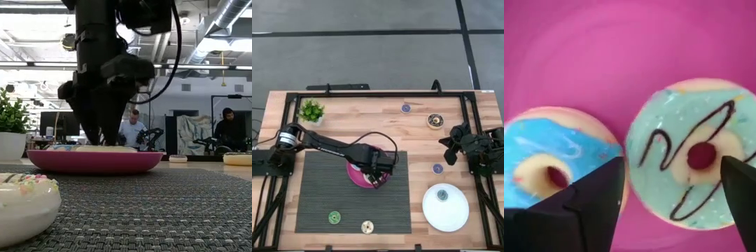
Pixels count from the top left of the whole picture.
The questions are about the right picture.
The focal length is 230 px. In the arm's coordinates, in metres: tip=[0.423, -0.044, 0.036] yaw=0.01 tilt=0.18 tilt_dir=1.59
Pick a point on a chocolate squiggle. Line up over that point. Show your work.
Chocolate squiggle: at (731, 106)
Going straight down, the gripper lands at: (674, 164)
Offset right in the image ≈ 0.027 m
Offset up in the image ≈ 0.029 m
Image right, in the arm's axes = (cos(yaw), sin(yaw)) = (cos(0.01), sin(0.01)) = (1.000, 0.010)
Image up, in the arm's axes = (-sin(yaw), cos(yaw)) = (-0.010, 1.000)
Move = offset right × image right + offset up × image up = 0.027 × (1.000, 0.010) + 0.029 × (-0.010, 1.000) = (0.027, 0.029) m
Goal = tip + move = (0.423, -0.044) + (0.027, 0.029) = (0.450, -0.015) m
Distance to move = √(0.027² + 0.029²) = 0.040 m
Lined up before moving (within 0.02 m)? 0.040 ≥ 0.02, so no
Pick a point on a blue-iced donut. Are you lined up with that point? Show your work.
Blue-iced donut: at (544, 164)
Going straight down, the gripper lands at: (674, 164)
Offset right in the image ≈ -0.068 m
Offset up in the image ≈ -0.001 m
Image right, in the arm's axes = (cos(yaw), sin(yaw)) = (cos(0.01), sin(0.01)) = (1.000, 0.010)
Image up, in the arm's axes = (-sin(yaw), cos(yaw)) = (-0.010, 1.000)
Move = offset right × image right + offset up × image up = -0.068 × (1.000, 0.010) + (-0.001) × (-0.010, 1.000) = (-0.068, -0.002) m
Goal = tip + move = (0.423, -0.044) + (-0.068, -0.002) = (0.355, -0.046) m
Distance to move = √((-0.068)² + (-0.002)²) = 0.068 m
Lined up (within 0.02 m)? 0.068 ≥ 0.02, so no
